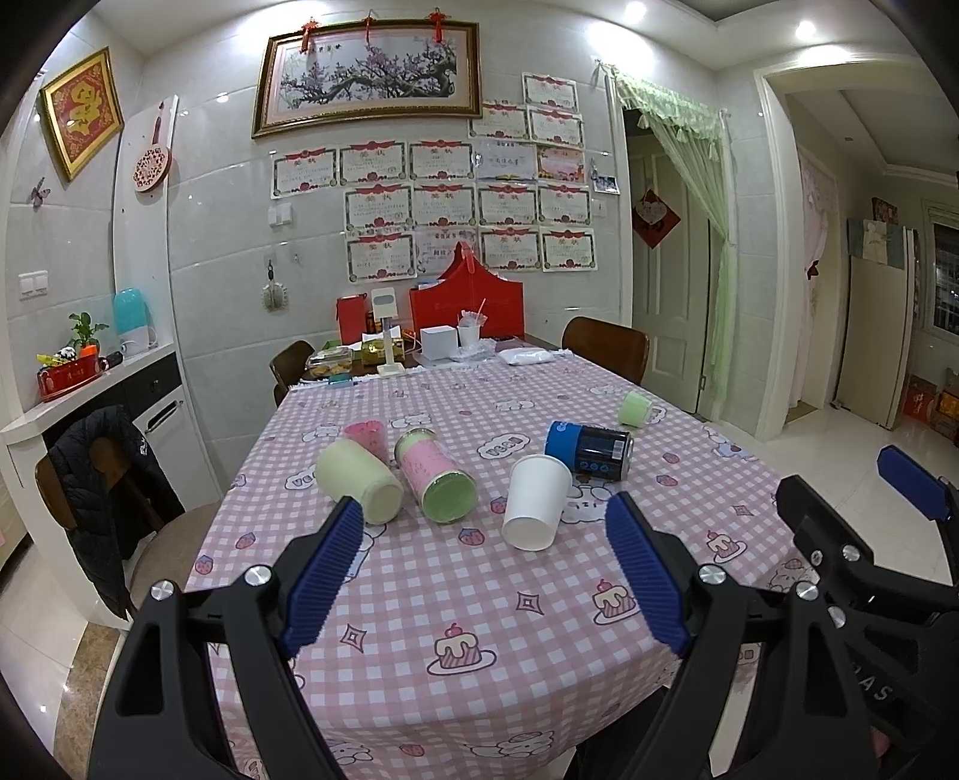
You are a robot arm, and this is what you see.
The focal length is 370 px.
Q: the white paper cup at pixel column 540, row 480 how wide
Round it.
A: 6cm.
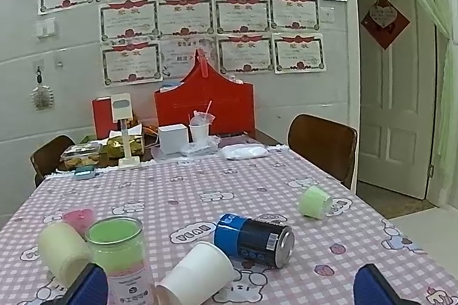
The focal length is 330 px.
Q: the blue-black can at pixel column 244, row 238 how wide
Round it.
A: 6cm.
